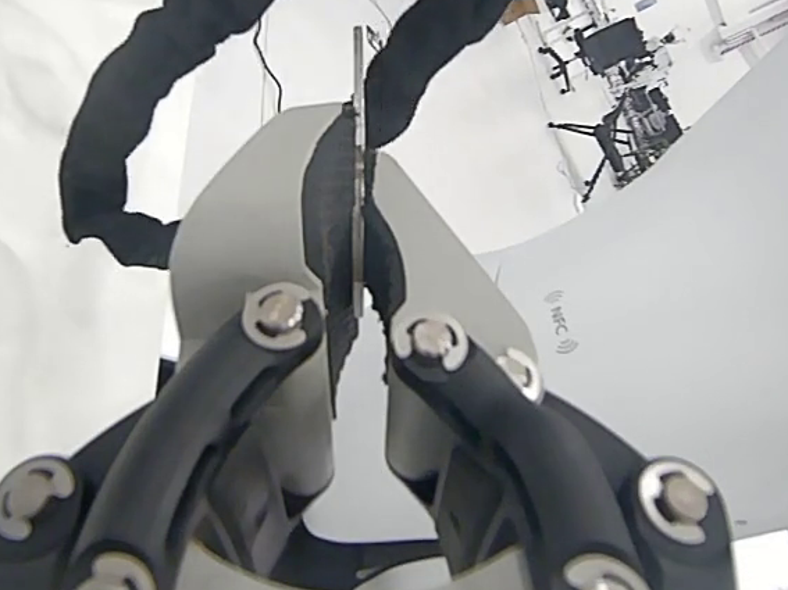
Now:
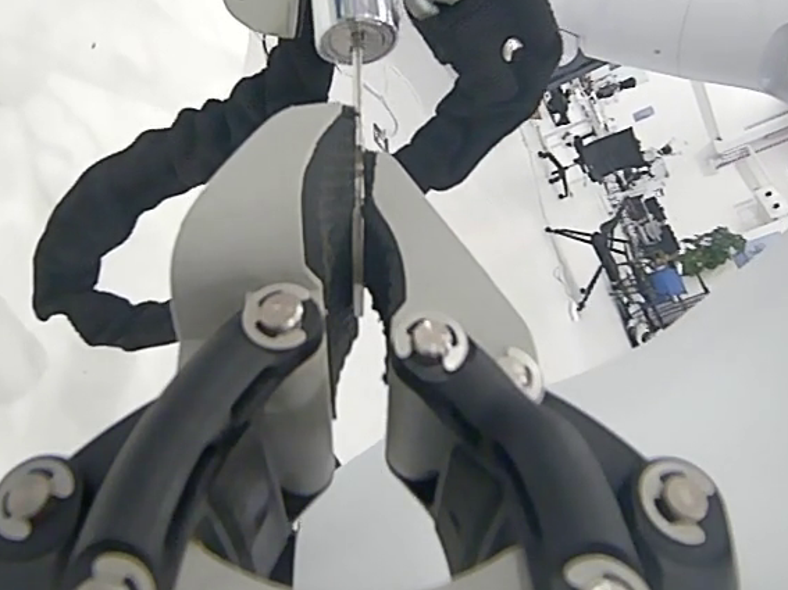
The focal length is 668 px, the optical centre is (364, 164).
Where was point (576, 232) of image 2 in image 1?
[578, 125]
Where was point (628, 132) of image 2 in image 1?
[630, 22]
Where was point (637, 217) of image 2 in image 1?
[641, 108]
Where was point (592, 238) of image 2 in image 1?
[595, 130]
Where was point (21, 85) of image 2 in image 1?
out of view
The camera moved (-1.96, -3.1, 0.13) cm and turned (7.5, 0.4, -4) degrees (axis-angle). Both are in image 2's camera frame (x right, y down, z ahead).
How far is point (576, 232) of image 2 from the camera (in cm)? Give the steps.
Same point in image 1: (578, 125)
Lens distortion: small
Corrected for the turn = (578, 125) rotated by (-7.5, -0.4, 4) degrees = (573, 227)
Disparity in y = 227 − 232 = -5 px, too small to triangulate
Estimated depth ≈ 574.9 cm
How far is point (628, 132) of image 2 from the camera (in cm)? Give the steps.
Same point in image 1: (630, 22)
Lens distortion: small
Corrected for the turn = (630, 22) rotated by (-7.5, -0.4, 4) degrees = (626, 130)
Disparity in x = 626 − 628 = -2 px, too small to triangulate
Estimated depth ≈ 580.9 cm
